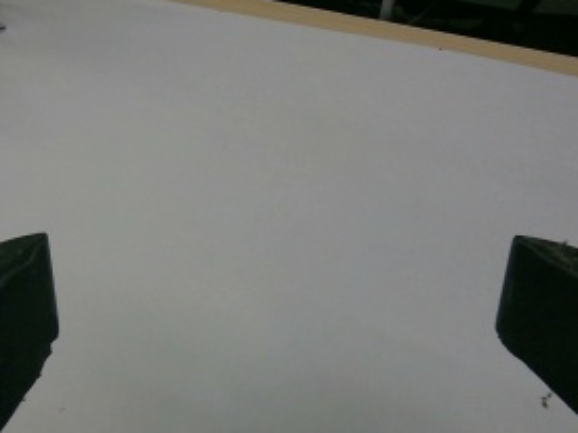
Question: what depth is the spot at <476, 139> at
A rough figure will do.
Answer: 12 inches.

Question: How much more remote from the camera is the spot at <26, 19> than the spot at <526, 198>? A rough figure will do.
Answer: 5 inches.

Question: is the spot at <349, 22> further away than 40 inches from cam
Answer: No.

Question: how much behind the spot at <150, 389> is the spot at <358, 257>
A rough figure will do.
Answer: 2 inches.

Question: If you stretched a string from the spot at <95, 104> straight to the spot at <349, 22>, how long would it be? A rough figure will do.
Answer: 11 inches.

